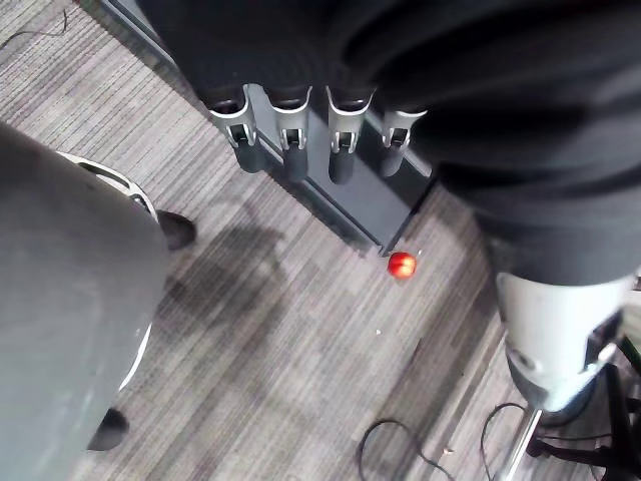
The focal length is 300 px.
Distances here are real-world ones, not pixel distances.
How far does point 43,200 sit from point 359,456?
2.584 feet

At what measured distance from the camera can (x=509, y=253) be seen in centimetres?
8.1

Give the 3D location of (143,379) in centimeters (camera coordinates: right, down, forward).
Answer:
(-33.4, 23.3, 54.6)

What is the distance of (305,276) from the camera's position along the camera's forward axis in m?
0.652

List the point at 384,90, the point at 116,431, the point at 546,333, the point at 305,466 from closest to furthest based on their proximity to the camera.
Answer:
the point at 384,90 → the point at 546,333 → the point at 116,431 → the point at 305,466

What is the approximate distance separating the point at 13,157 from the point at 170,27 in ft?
0.345

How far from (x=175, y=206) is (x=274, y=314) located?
0.280m

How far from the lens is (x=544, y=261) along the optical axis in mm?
78

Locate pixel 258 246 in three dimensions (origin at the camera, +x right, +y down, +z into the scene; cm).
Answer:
(-14.2, -0.7, 61.3)

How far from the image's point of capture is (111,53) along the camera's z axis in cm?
51.8

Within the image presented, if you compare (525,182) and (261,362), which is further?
(261,362)

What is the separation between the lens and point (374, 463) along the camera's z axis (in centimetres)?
72.0

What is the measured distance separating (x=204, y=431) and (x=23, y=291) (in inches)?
23.13

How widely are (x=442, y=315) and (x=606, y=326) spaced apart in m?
0.745

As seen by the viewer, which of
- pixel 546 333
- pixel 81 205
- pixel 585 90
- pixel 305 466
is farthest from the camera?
pixel 305 466

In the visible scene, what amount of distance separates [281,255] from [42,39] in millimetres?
537

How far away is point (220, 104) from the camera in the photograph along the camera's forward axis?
0.107 m

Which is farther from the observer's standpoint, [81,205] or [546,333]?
[81,205]

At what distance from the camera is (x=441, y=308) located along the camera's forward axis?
0.789 m

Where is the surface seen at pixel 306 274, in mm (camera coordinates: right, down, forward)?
(-48, 53, 653)

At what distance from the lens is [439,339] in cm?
78.8

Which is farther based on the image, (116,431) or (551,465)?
(551,465)

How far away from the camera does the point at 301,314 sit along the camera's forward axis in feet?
2.139
